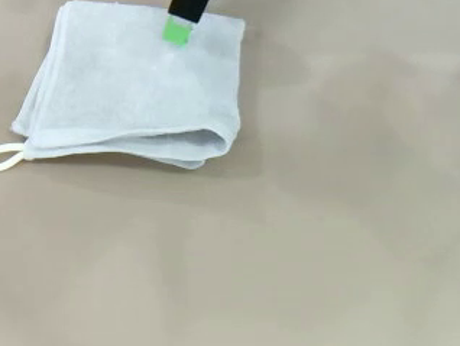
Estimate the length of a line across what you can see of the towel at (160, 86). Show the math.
True size ≈ 19.7 cm
Opposite edges: (31, 86), (237, 86)
Size in the image = 237 - 31 = 206 px
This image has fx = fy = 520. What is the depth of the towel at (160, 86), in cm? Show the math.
Distance from the camera = focal length * true size / size in the image = 520 * 19.7 / 206 = 49.7 cm
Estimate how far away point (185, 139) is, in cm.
45.7
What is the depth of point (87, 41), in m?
0.490
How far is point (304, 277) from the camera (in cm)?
42.0
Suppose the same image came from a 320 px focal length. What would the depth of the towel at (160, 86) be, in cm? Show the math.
Distance from the camera = focal length * true size / size in the image = 320 * 19.7 / 206 = 30.6 cm
